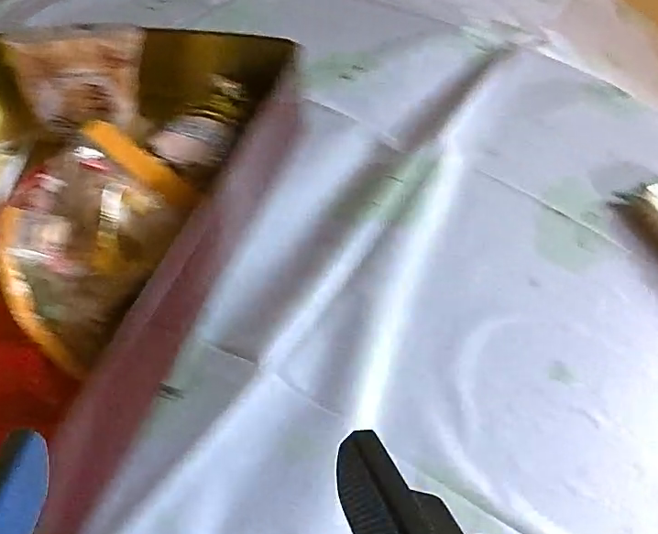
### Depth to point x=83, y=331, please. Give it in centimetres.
21.1 centimeters

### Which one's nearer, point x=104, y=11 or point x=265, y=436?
point x=265, y=436

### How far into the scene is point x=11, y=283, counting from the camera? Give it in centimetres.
20.1 centimeters

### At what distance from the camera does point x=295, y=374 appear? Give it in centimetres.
22.2 centimeters

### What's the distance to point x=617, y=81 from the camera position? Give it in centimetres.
64.2 centimeters

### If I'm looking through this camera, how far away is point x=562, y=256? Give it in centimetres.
27.6 centimeters

